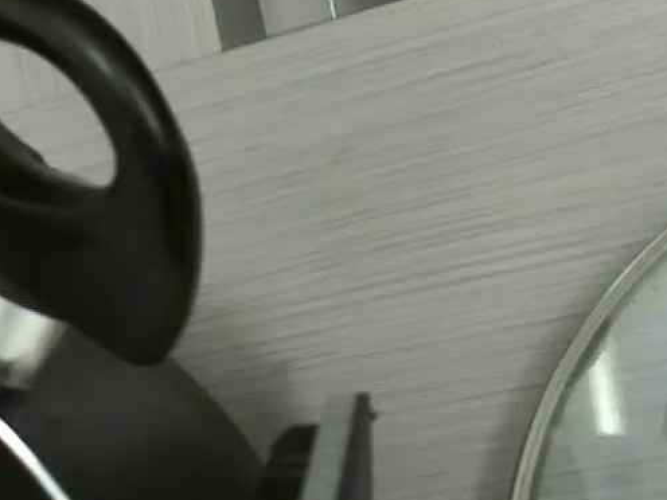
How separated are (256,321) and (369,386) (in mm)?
40

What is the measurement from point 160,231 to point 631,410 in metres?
0.139

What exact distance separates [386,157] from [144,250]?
0.366 feet

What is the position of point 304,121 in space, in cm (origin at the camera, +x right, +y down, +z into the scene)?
(-0.8, -3.7, 29.3)

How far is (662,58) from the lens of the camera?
25.8cm

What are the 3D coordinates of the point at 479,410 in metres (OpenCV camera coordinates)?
(0.041, 0.045, 0.274)

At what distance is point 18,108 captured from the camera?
1.050 ft

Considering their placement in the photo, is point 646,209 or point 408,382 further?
point 408,382

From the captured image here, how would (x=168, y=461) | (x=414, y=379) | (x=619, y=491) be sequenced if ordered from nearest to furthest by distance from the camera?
(x=168, y=461), (x=619, y=491), (x=414, y=379)

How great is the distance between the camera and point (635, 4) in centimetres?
26.1

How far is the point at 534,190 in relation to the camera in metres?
0.270

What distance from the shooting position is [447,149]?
278 mm

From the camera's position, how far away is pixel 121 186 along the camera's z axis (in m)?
0.186

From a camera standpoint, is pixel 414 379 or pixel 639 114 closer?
pixel 639 114

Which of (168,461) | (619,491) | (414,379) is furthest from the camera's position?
(414,379)

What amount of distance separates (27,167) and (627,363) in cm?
15.5

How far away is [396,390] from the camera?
0.927 feet

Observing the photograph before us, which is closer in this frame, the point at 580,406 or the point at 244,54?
the point at 580,406

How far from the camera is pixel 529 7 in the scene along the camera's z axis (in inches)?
10.65

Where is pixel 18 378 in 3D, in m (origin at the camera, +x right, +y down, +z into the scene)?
(-0.064, 0.027, 0.210)

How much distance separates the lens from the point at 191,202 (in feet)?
0.611

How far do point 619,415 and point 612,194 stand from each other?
0.060 metres

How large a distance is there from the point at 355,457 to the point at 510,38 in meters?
0.168
